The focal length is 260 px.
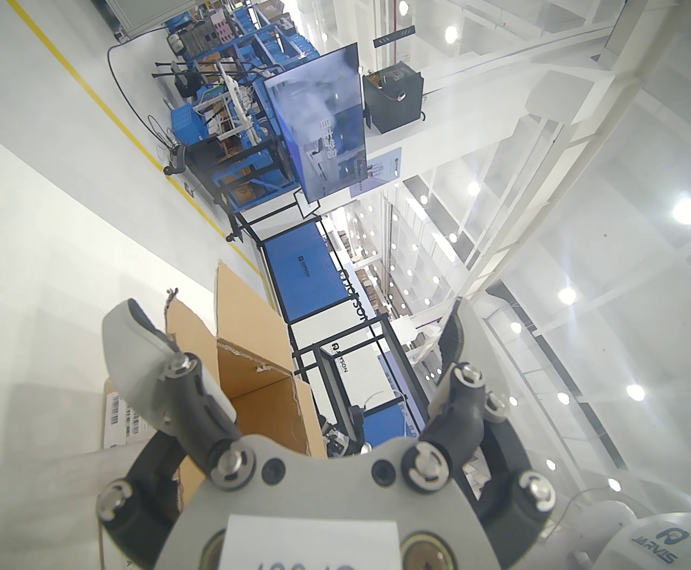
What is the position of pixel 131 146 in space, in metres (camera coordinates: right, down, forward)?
(-1.456, -1.051, 1.805)

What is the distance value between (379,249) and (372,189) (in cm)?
357.8

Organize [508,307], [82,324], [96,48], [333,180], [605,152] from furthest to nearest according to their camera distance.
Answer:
[508,307]
[605,152]
[333,180]
[96,48]
[82,324]

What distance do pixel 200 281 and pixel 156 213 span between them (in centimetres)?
56.8

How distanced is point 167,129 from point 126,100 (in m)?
0.612

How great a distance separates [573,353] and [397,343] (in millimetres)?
9645

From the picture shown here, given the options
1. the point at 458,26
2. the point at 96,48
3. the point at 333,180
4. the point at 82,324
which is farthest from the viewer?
the point at 458,26

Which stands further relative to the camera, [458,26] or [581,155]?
[458,26]

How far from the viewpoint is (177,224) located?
6.619ft

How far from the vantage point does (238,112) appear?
2.512 meters

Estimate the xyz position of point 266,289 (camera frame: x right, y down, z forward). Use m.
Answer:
(-0.905, -0.009, 3.696)

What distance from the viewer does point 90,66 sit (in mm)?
1617

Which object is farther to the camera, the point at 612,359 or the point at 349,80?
the point at 612,359

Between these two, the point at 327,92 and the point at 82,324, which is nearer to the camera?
the point at 82,324

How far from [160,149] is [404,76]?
2996mm

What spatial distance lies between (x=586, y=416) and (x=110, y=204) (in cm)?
1160.9

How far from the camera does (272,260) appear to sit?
4.082 m

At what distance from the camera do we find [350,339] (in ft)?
11.119

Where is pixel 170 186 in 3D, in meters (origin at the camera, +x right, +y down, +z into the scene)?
(-1.364, -0.880, 2.150)

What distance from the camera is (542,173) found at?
5183 millimetres

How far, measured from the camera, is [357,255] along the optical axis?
7404 mm

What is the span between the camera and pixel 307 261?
3.952 metres

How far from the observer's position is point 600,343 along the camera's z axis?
665.6 centimetres
